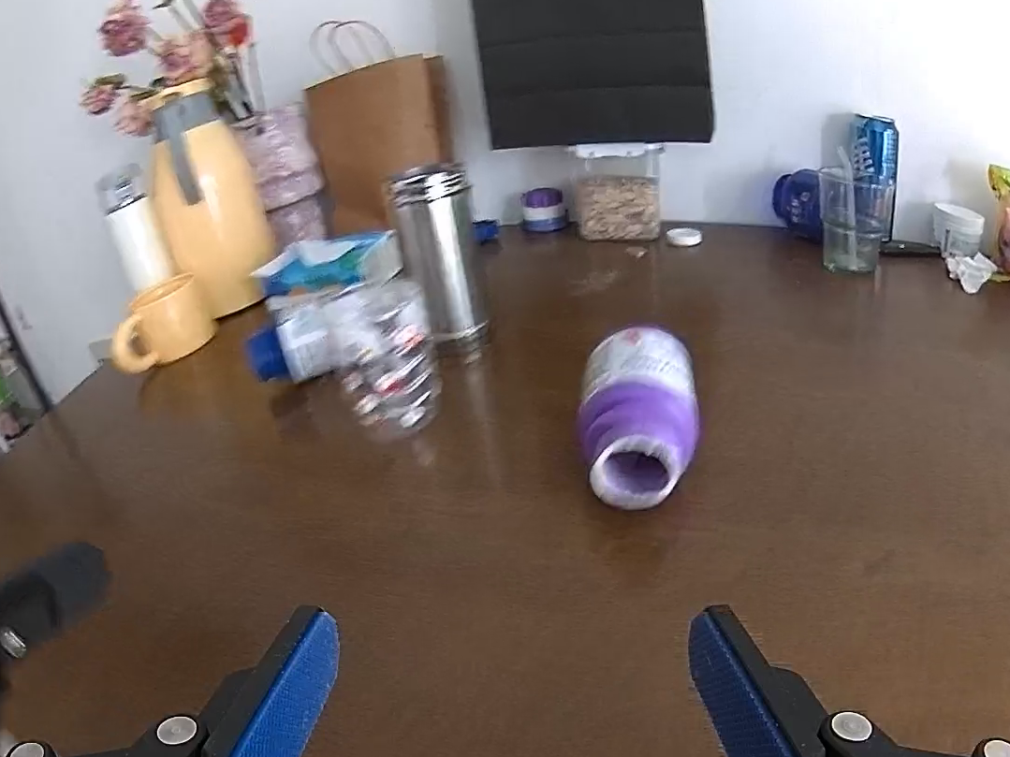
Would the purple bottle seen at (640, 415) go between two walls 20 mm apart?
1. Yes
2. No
2
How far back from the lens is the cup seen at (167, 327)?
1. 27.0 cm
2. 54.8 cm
2
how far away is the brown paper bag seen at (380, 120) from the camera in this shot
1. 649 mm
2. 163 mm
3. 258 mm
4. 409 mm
1
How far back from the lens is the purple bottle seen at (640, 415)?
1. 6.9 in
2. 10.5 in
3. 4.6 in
2
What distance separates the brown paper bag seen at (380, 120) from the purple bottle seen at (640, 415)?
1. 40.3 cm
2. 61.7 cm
2
